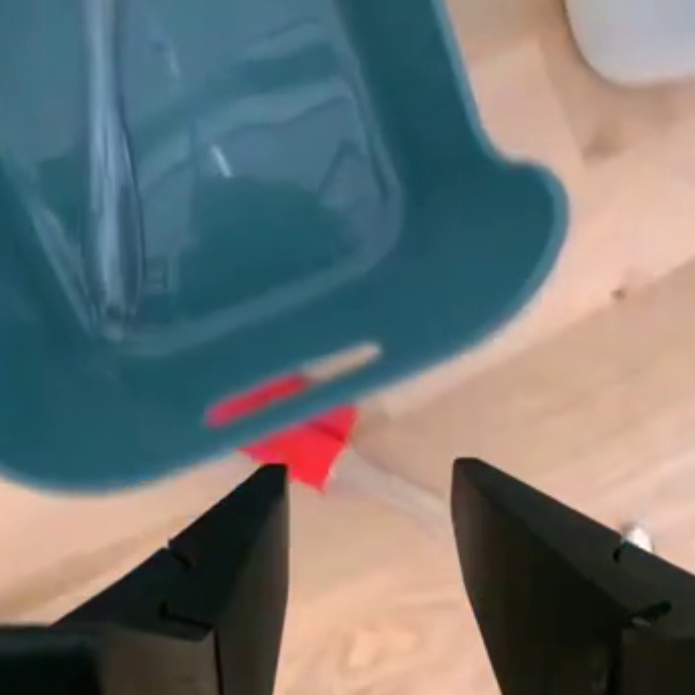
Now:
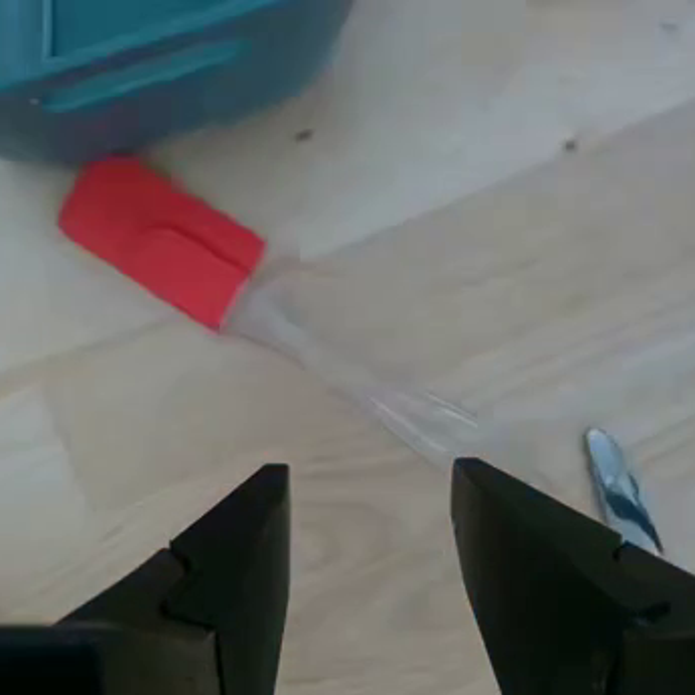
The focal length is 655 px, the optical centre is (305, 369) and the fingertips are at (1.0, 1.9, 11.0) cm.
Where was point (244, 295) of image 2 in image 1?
[341, 456]
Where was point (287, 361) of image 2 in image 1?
[377, 505]
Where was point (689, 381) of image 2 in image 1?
out of view
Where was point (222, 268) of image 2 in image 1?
[324, 440]
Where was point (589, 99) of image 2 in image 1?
[636, 250]
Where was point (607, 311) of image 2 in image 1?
[643, 431]
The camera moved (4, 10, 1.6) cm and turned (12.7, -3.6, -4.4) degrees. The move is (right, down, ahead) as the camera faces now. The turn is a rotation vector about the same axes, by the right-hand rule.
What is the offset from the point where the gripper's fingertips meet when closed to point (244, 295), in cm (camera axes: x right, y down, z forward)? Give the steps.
Match in image 1: (341, 456)
Lens distortion: small
Corrected for the turn = (341, 456) rotated by (-12.7, 3.6, 4.4) degrees = (373, 616)
Parallax in y = 616 - 295 = 321 px
Pixels from centre = 616 - 369 = 247 px
Depth = (focal length * move down - pixels from centre * move ahead) / parallax = (655 * 10 - 247 * 1.6) / 321 = (6550 - 395.2) / 321 = 6154.8 / 321 = 19.2 cm
Right of the camera = (x - centre x) * depth / focal length = (244 - 305) * 19.2 / 655 = -1.8 cm
Down from the camera = (y - centre y) * depth / focal length = (295 - 369) * 19.2 / 655 = -2.2 cm
Offset = (right, down, depth) - fingertips = (-1.8, -2.2, 19.2) - (1.0, 1.9, 11.0) = (-2.8, -4.1, 8.2) cm
Is that point where the fingertips would close? no
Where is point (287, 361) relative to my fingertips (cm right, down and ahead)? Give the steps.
Match in image 1: (377, 505)
Lens distortion: small
Corrected for the turn = (377, 505) rotated by (-12.7, 3.6, 4.4) degrees = (409, 676)
Parallax in y = 676 - 361 = 315 px
Pixels from centre = 676 - 369 = 307 px
Depth = (focal length * move down - pixels from centre * move ahead) / parallax = (655 * 10 - 307 * 1.6) / 315 = (6550 - 491.2) / 315 = 6058.8 / 315 = 19.2 cm
Right of the camera = (x - centre x) * depth / focal length = (287 - 305) * 19.2 / 655 = -0.5 cm
Down from the camera = (y - centre y) * depth / focal length = (361 - 369) * 19.2 / 655 = -0.2 cm
Offset = (right, down, depth) - fingertips = (-0.5, -0.2, 19.2) - (1.0, 1.9, 11.0) = (-1.5, -2.1, 8.2) cm
Is that point where the fingertips would close? no
